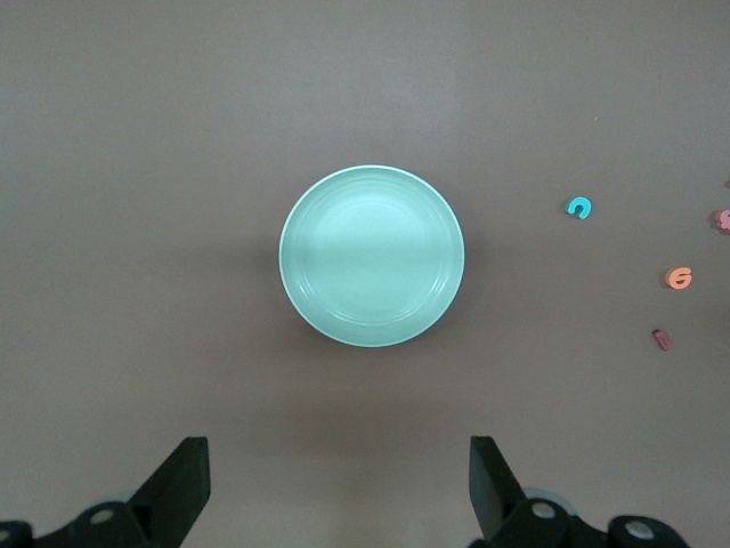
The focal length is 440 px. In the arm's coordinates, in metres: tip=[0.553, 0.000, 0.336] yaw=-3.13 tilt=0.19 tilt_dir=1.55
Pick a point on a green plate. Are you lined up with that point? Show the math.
Green plate: pixel (371, 246)
Where the gripper would land: (361, 249)
Offset right in the picture ≈ 0.011 m
Offset up in the picture ≈ 0.004 m
Picture right, in the arm's axes = (cos(yaw), sin(yaw)) = (cos(-3.13), sin(-3.13)) = (-1.000, -0.012)
Picture up, in the arm's axes = (-sin(yaw), cos(yaw)) = (0.012, -1.000)
Move = offset right * picture right + offset up * picture up = 0.011 * (-1.000, -0.012) + 0.004 * (0.012, -1.000) = (-0.011, -0.004) m
Target = tip + move = (0.553, 0.000) + (-0.011, -0.004) = (0.542, -0.004) m
Distance to move = sqrt((-0.011)^2 + (-0.004)^2) = 0.012 m
Lined up (within 0.02 m)? 0.012 < 0.02, so yes
